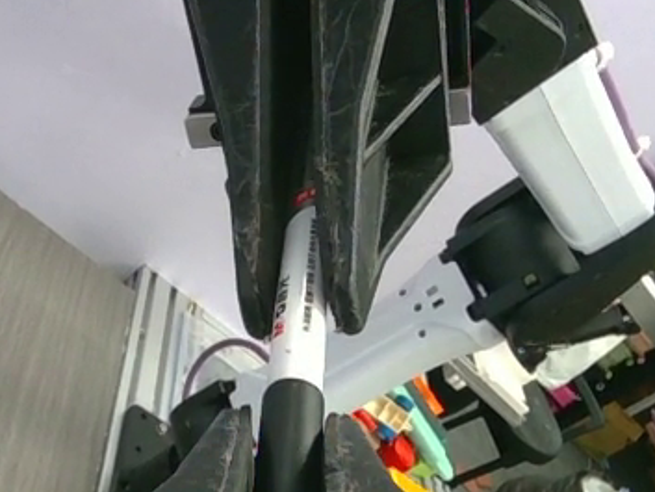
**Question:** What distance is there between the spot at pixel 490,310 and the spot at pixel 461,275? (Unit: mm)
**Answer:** about 34 millimetres

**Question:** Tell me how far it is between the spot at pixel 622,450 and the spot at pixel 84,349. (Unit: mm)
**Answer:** about 3926 millimetres

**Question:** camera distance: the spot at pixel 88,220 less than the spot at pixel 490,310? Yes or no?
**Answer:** no

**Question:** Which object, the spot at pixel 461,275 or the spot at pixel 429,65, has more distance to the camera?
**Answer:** the spot at pixel 461,275

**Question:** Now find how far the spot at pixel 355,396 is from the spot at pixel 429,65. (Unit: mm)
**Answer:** about 400 millimetres

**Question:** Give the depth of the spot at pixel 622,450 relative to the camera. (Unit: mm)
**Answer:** about 4113 millimetres

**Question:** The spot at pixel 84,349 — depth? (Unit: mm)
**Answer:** about 730 millimetres

